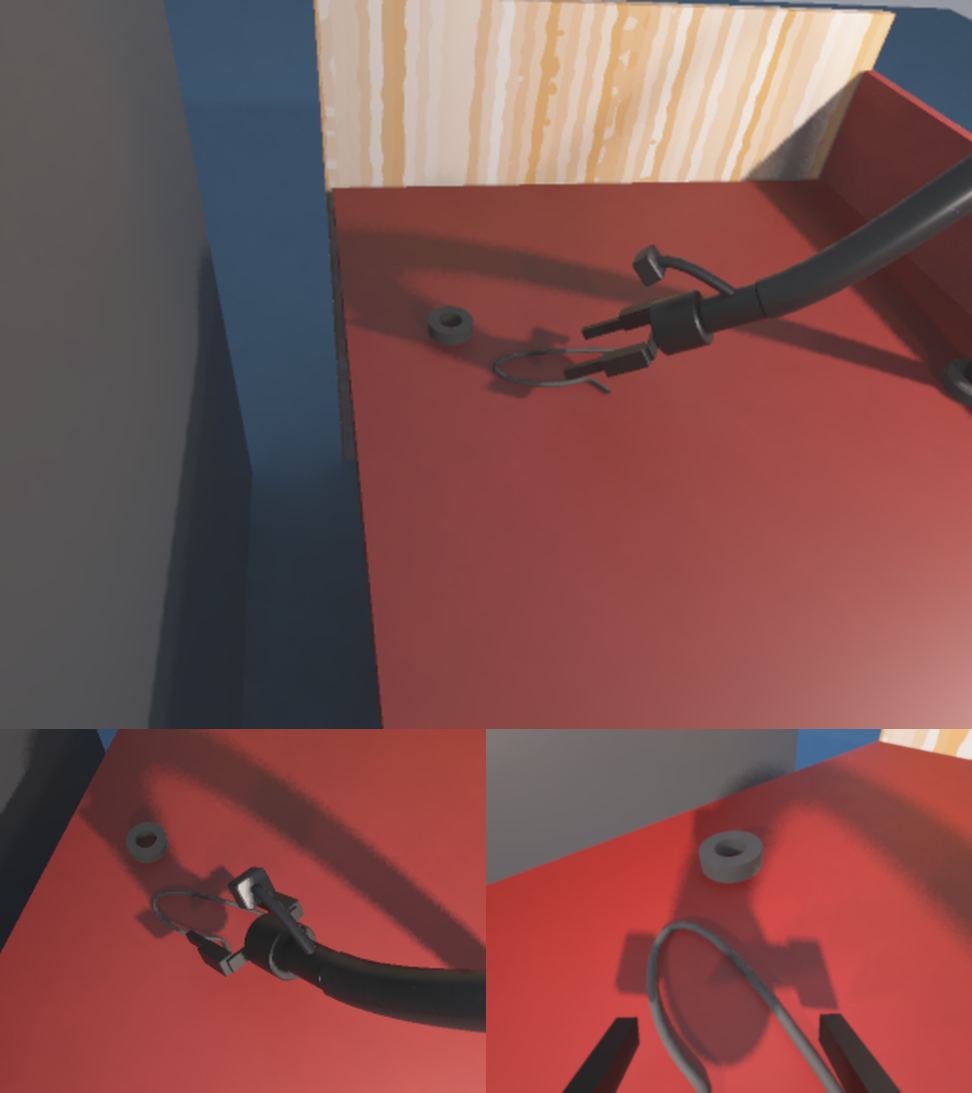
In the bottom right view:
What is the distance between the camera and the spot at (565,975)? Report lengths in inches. Approximately 8.0 inches.
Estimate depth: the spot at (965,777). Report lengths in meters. I'd estimate 0.358 meters.
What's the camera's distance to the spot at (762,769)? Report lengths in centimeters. That's 65.9 centimeters.
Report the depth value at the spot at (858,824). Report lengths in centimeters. Estimated at 30.6 centimeters.
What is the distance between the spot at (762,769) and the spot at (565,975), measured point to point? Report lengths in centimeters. About 63.6 centimeters apart.
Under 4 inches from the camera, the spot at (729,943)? No
